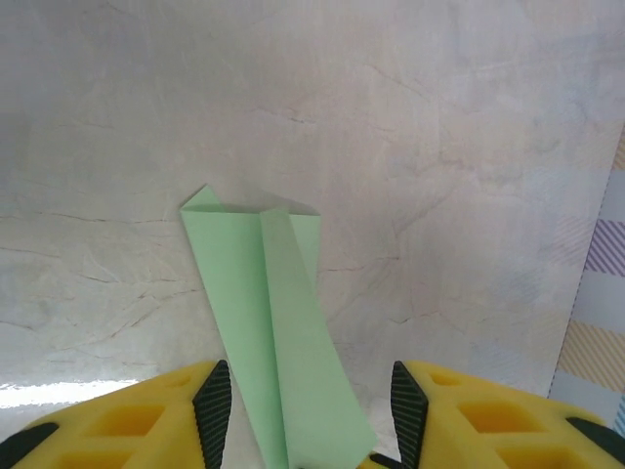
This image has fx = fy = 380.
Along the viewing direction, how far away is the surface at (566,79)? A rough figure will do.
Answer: about 41 cm
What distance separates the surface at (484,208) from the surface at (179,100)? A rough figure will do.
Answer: about 28 cm
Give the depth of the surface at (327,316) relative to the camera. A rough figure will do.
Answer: about 23 cm
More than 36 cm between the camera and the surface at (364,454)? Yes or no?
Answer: no
